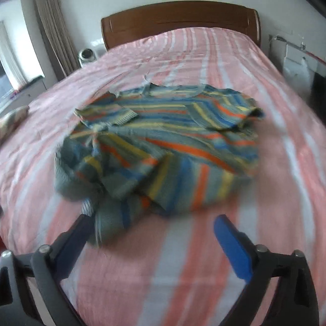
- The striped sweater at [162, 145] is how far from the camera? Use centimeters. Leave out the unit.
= 22.0
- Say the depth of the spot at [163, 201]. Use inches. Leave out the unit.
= 6.5
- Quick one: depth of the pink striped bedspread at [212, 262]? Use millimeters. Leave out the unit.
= 123
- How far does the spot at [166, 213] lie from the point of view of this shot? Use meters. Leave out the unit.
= 0.159
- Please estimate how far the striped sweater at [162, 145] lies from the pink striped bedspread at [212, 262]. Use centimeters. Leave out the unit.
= 16.4
